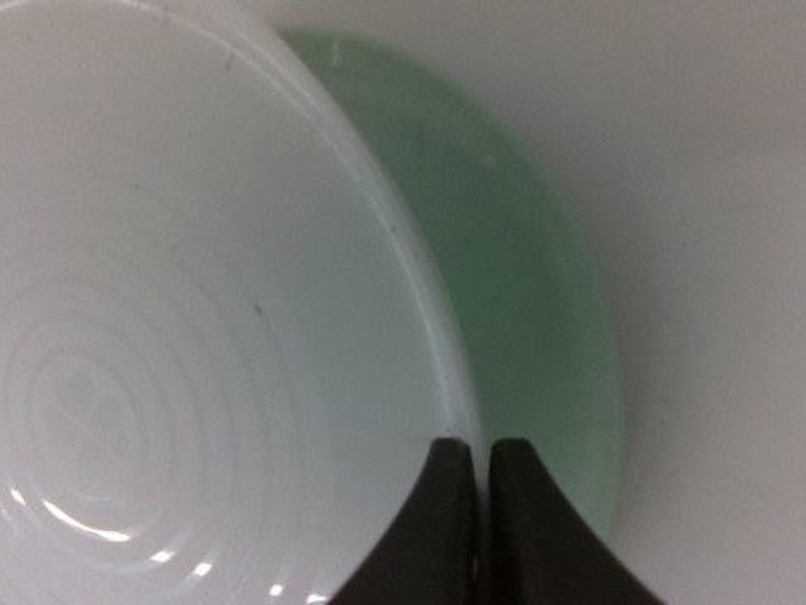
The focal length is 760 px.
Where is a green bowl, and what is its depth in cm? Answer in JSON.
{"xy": [514, 259], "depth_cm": 18.8}
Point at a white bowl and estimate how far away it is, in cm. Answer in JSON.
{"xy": [187, 389], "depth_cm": 13.5}
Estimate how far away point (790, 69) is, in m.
0.17
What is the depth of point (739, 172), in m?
0.17
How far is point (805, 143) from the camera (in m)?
0.16
